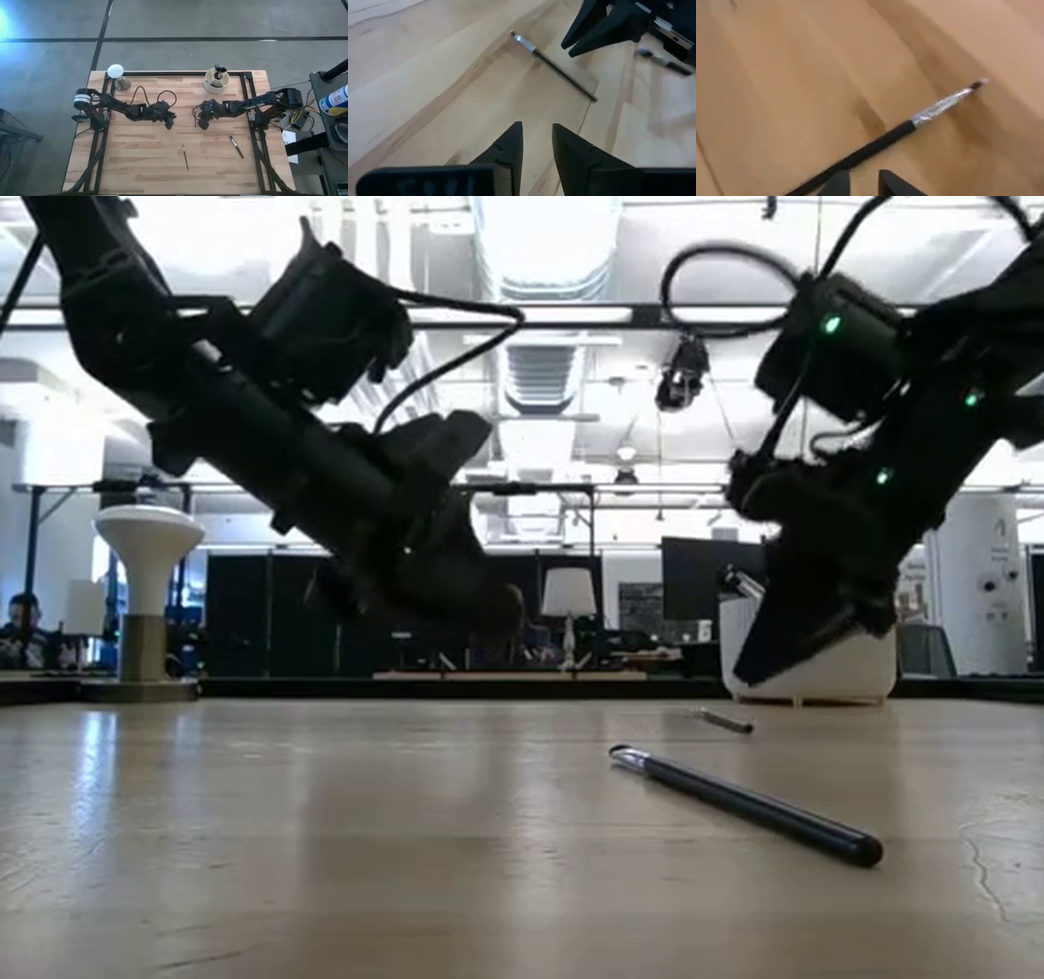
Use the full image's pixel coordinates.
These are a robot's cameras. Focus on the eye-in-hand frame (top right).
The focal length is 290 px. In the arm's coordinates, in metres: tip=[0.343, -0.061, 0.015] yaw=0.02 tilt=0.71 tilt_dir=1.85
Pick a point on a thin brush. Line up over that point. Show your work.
Thin brush: at (851, 160)
Where the gripper would land: (876, 193)
Error right in the picture ≈ -0.012 m
Error up in the picture ≈ 0.015 m
Picture right, in the arm's axes = (cos(yaw), sin(yaw)) = (cos(0.02), sin(0.02)) = (1.000, 0.020)
Picture up, in the arm's axes = (-sin(yaw), cos(yaw)) = (-0.020, 1.000)
Move = error right × picture right + error up × picture up = -0.012 × (1.000, 0.020) + 0.015 × (-0.020, 1.000) = (-0.012, 0.015) m
Goal = tip + move = (0.343, -0.061) + (-0.012, 0.015) = (0.331, -0.046) m
Distance to move = √((-0.012)² + 0.015²) = 0.019 m
Lined up before moving (within 0.02 m)? 0.019 < 0.02, so yes
